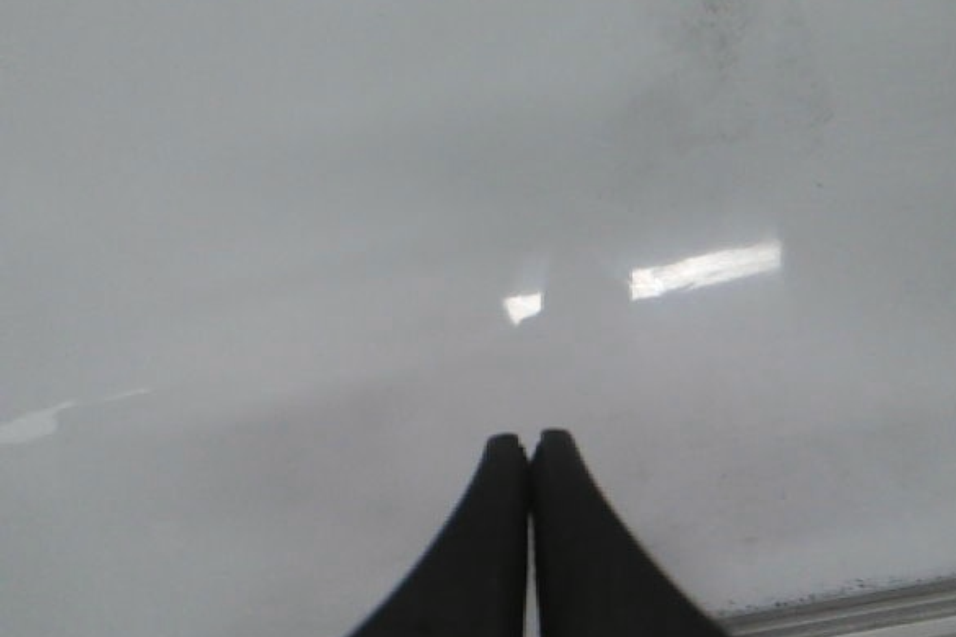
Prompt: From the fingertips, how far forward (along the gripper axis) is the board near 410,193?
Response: About 9.6 cm, forward only.

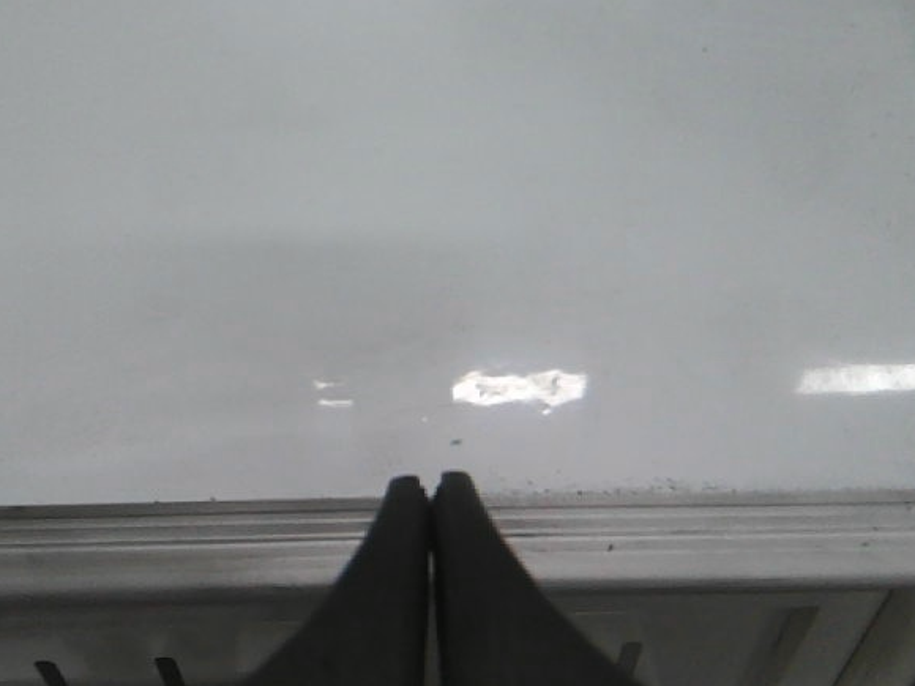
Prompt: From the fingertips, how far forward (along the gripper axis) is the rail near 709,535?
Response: About 4.1 cm, forward only.

